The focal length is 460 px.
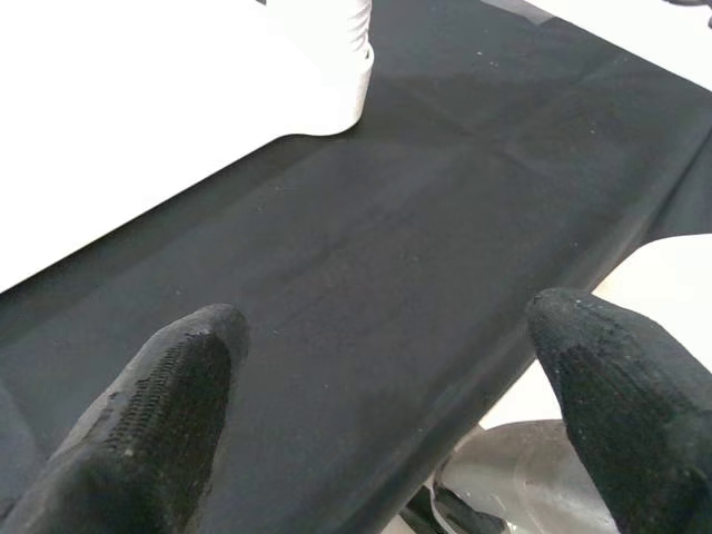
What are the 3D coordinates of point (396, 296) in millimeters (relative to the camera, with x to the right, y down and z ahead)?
(21, 16, 263)

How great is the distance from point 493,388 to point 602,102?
0.305m

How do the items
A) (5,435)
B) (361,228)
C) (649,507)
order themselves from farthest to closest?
(361,228)
(5,435)
(649,507)

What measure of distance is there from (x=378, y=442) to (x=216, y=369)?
15.5cm

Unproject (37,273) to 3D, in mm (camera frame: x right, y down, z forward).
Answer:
(-183, 3, 253)

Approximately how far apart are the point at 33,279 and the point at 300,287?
0.147m

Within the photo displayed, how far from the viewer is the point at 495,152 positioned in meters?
0.345

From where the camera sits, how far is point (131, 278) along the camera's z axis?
255mm

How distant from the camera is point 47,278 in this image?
0.818 feet

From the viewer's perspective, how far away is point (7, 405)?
213mm

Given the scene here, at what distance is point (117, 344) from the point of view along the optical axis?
0.768 ft

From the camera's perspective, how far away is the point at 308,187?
30.3 cm

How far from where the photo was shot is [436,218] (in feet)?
0.982

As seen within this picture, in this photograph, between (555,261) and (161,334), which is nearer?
(161,334)

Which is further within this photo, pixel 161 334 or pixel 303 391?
pixel 303 391

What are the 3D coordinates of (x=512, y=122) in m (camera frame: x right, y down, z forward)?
(0.125, -0.120, 0.372)

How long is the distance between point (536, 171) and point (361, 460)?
9.51 inches

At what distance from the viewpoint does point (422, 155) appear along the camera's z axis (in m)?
0.334

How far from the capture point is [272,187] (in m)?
0.301

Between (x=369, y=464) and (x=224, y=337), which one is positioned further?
(x=369, y=464)

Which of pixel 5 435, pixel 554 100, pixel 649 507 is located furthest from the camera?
pixel 554 100

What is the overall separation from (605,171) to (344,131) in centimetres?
20.2
